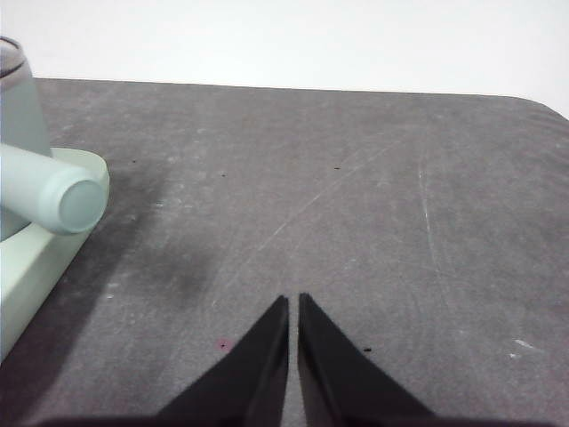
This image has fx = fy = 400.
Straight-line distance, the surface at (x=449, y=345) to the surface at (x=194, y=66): 58.4 cm.
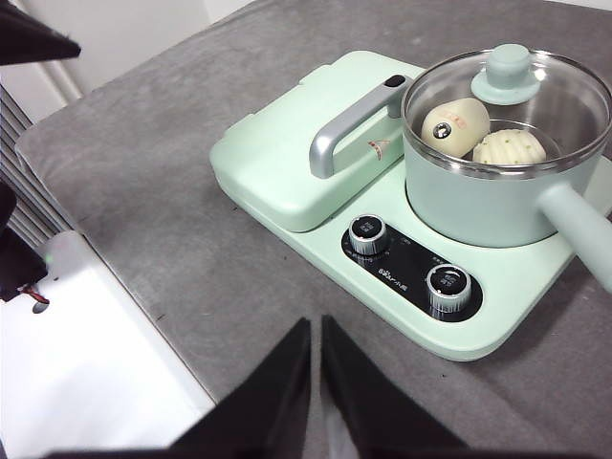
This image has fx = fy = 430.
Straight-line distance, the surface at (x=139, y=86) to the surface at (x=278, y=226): 51.6 cm.
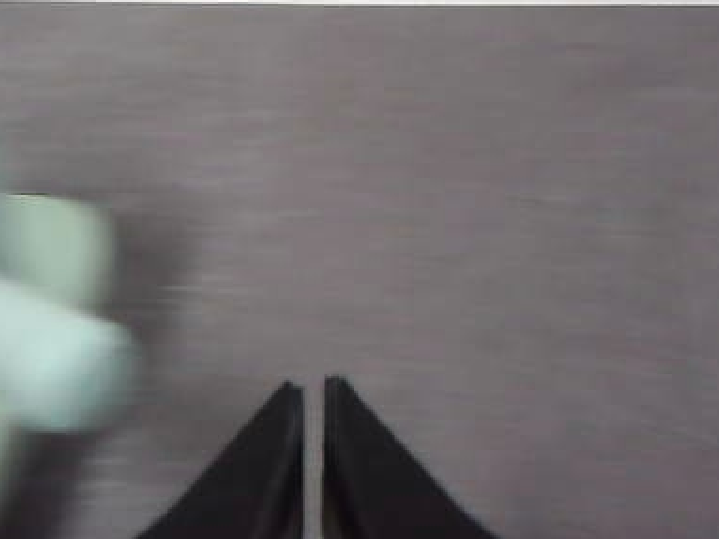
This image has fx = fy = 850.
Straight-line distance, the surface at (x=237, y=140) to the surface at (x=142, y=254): 12.3 cm.
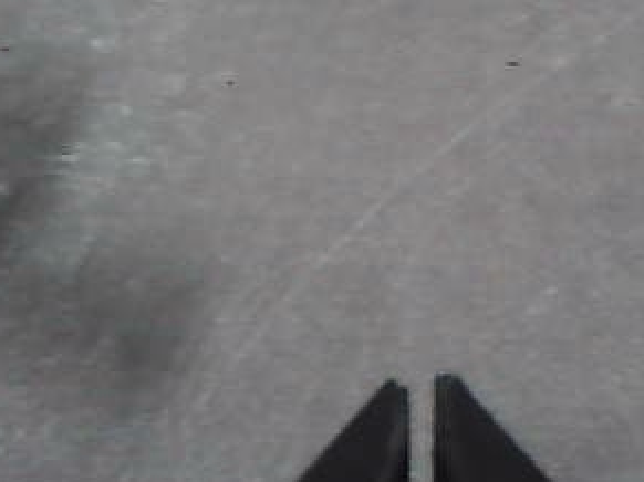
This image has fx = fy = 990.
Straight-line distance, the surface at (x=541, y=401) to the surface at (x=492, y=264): 6.1 cm.
